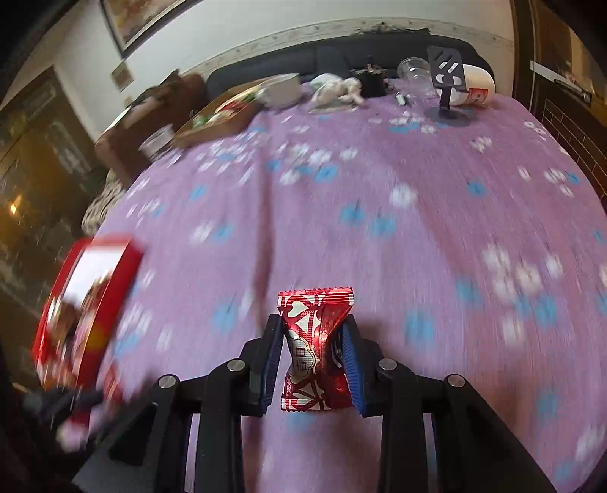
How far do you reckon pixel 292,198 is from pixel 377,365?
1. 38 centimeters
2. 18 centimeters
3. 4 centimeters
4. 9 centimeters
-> 2. 18 centimeters
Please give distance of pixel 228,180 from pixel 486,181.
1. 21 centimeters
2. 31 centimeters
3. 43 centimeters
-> 2. 31 centimeters
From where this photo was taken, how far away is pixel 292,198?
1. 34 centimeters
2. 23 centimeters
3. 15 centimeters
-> 2. 23 centimeters
